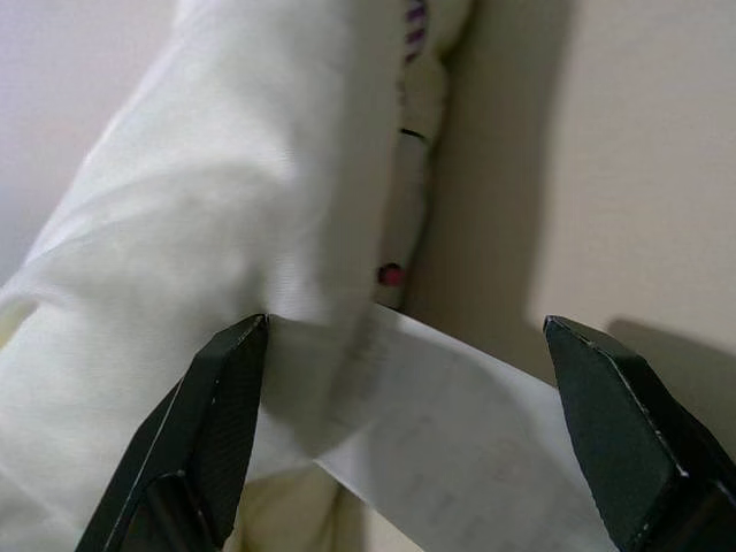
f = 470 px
1. Pixel [52, 292] is how far from the camera, in centimetres? No need to be exact.
~10 cm.
2. Camera distance of pixel [276, 294], in centimetres? No need to be exact.
~11 cm.
3. camera distance: pixel [311, 117] less than pixel [639, 529]?
No.
4. Looking at this photo, what's the depth of pixel [466, 409], in centimetres? No need to be exact.
~11 cm.
5. Not the pixel distance, the real one: how far is pixel [424, 432] from pixel [276, 294], in centimetres? No need to be exact.
~5 cm.
